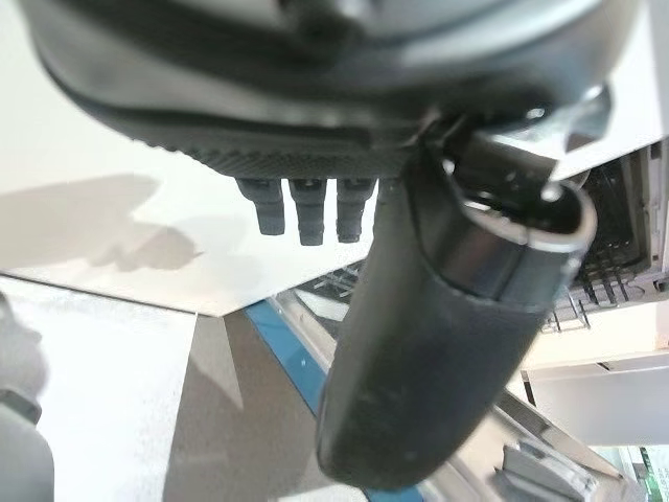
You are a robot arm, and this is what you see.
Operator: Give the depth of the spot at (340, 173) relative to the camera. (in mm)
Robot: approx. 77 mm
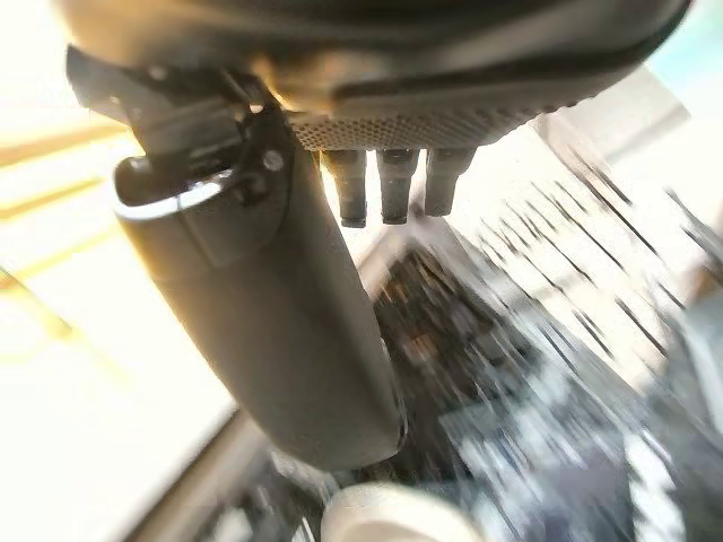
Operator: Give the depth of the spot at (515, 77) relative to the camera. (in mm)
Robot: approx. 50 mm
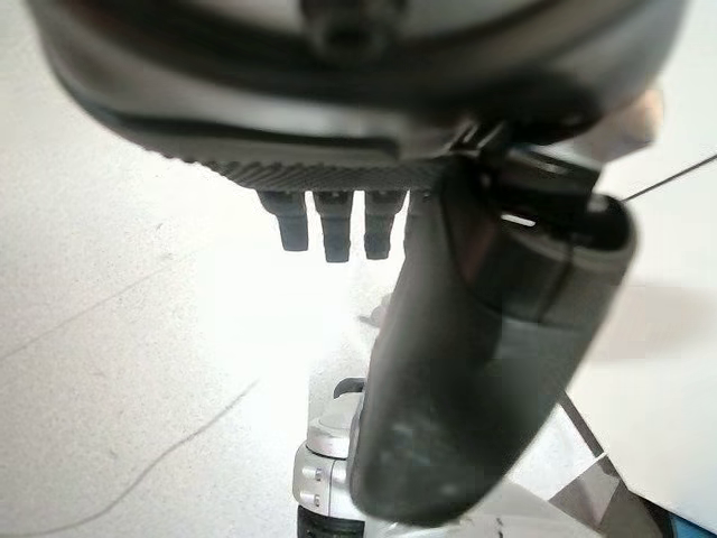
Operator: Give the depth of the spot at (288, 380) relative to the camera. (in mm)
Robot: approx. 652 mm
